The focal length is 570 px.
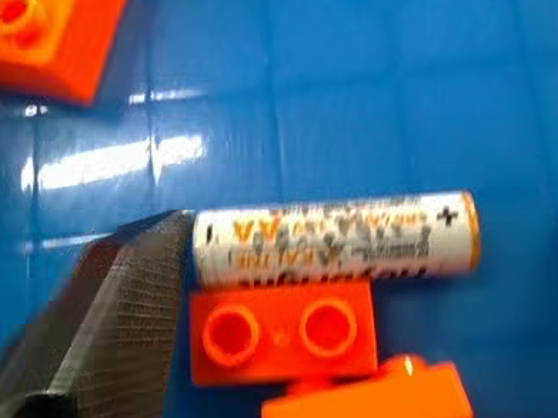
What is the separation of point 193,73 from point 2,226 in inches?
1.94

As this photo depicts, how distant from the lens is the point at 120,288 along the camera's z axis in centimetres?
7.1

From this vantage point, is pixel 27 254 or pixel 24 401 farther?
pixel 27 254

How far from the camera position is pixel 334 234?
0.325 ft

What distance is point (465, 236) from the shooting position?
97mm

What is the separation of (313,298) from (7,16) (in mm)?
75

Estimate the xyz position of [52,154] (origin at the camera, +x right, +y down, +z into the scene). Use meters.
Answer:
(-0.046, -0.011, 0.116)

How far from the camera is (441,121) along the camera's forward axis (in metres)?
0.11

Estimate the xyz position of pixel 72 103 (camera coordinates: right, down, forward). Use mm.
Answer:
(-43, -22, 118)

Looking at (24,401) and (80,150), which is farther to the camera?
(80,150)

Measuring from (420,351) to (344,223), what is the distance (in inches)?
1.12

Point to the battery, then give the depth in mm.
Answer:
[337,240], 99 mm

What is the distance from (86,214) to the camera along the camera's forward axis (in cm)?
11.3

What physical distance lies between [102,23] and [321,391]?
0.272 feet

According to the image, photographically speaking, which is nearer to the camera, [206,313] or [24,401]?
[24,401]

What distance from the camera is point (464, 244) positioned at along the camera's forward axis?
97mm

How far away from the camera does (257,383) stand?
0.11 m

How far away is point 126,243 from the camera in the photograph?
0.257ft
